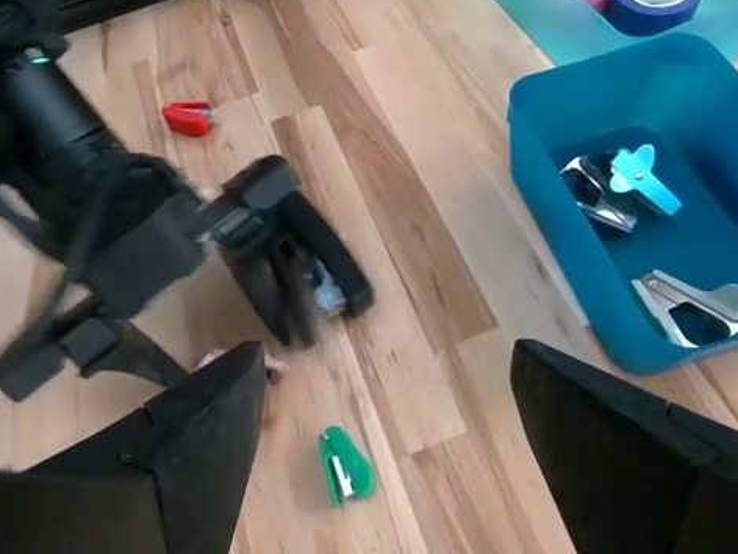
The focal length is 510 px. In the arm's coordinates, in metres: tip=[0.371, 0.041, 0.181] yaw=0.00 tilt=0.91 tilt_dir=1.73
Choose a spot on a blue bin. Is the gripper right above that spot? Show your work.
Blue bin: pixel (660, 93)
Where the gripper would land: (439, 489)
Offset right in the image ≈ 0.169 m
Offset up in the image ≈ 0.240 m
Image right, in the arm's axes = (cos(yaw), sin(yaw)) = (cos(0.00), sin(0.00)) = (1.000, 0.000)
Image up, in the arm's axes = (-sin(yaw), cos(yaw)) = (0.000, 1.000)
Move = offset right * image right + offset up * image up = 0.169 * (1.000, 0.000) + 0.240 * (0.000, 1.000) = (0.169, 0.240) m
New position = tip + move = (0.371, 0.041) + (0.169, 0.240) = (0.540, 0.281) m
Length of the move = sqrt(0.169^2 + 0.240^2) = 0.294 m
Lined up (within 0.02 m)? 0.294 >= 0.02, so no
